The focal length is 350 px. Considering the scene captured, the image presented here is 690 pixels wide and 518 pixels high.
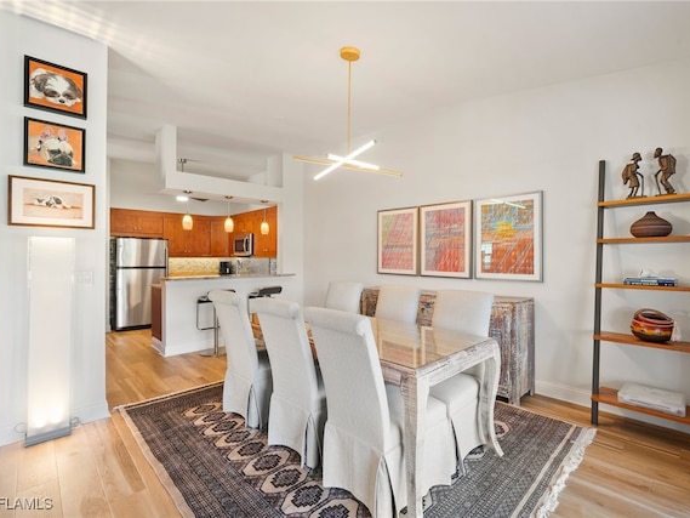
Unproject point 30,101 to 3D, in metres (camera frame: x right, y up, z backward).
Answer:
(-2.15, 1.08, -2.47)

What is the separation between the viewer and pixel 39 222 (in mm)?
2492

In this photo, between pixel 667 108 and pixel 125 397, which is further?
pixel 125 397

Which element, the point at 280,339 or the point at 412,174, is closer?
the point at 280,339

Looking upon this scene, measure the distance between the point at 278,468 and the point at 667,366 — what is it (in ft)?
9.59

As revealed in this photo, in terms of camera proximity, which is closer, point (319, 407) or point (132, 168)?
point (319, 407)

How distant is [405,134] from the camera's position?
4227 millimetres

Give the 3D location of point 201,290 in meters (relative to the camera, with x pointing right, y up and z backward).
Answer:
(-1.93, -0.43, -4.78)

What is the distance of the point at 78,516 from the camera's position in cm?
173

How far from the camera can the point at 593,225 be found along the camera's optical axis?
2879 millimetres

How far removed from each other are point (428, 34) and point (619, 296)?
8.30 feet

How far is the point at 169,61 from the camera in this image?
291cm

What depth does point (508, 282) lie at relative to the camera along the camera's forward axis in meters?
3.35

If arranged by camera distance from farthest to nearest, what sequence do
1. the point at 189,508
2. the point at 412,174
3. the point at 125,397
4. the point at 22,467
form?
the point at 412,174, the point at 125,397, the point at 22,467, the point at 189,508

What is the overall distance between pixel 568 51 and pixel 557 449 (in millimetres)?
2854

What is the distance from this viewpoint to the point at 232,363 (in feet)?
9.08

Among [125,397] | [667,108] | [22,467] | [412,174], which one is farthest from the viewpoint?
[412,174]

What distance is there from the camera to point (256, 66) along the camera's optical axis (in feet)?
9.71

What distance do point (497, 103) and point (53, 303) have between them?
4090 millimetres

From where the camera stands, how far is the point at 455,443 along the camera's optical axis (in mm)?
1969

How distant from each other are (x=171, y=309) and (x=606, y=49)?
5.09m

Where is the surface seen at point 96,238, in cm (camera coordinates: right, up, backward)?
(-190, 16, -274)

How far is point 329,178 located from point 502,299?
3.07 m
